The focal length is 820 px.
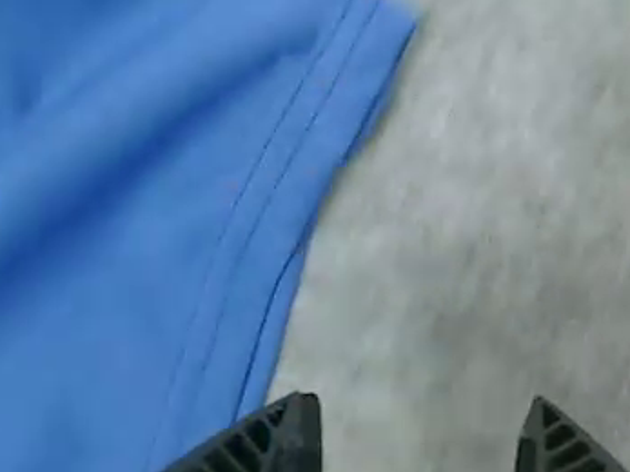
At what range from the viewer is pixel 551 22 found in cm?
23.6

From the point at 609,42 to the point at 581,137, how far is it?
0.030m

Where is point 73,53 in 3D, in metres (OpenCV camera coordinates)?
(-0.059, -0.045, 0.212)

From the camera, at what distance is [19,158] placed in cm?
20.7

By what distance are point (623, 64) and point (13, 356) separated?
18.5 cm

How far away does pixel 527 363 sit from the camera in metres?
0.223

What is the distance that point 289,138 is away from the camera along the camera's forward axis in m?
0.219

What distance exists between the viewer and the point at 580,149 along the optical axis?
233mm

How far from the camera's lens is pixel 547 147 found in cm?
23.1

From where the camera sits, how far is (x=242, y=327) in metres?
0.212

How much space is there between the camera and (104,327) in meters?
0.206

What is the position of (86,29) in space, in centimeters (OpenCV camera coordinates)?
(-5.7, -5.1, 21.3)

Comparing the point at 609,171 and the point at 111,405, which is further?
the point at 609,171

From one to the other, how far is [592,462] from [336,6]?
0.153 m

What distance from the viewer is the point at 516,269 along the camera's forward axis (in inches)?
8.89

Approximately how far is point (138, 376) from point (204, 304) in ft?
0.079

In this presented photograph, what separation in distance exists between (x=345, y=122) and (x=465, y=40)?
0.042m

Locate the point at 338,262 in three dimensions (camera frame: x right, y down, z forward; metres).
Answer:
(0.006, 0.007, 0.218)

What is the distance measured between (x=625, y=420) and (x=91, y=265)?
152 mm
